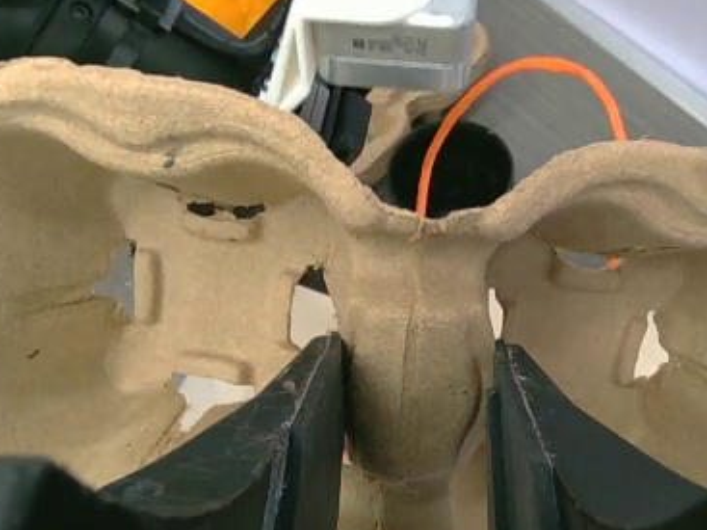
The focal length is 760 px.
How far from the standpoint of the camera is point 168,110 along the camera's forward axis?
14.2 centimetres

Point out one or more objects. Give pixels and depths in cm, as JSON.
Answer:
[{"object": "pulp carrier", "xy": [70, 272], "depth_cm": 18.5}]

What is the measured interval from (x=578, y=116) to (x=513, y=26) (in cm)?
13.3

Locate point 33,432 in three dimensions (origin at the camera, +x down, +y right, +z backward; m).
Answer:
(0.038, -0.073, -0.181)

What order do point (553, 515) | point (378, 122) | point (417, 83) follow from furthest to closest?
point (378, 122) → point (417, 83) → point (553, 515)

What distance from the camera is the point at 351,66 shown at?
209mm

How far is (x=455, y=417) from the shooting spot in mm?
139

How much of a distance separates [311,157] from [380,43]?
0.08 metres

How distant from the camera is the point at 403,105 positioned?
2.106 ft

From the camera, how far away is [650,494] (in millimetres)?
72

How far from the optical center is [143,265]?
19.1 cm

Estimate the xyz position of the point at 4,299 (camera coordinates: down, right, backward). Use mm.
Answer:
(8, -75, -172)

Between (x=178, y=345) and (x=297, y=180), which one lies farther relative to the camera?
(x=178, y=345)

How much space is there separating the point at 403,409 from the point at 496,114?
59.6cm

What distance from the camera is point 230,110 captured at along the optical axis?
0.454 ft

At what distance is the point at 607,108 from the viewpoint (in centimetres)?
67.9

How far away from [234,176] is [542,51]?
64.0 centimetres
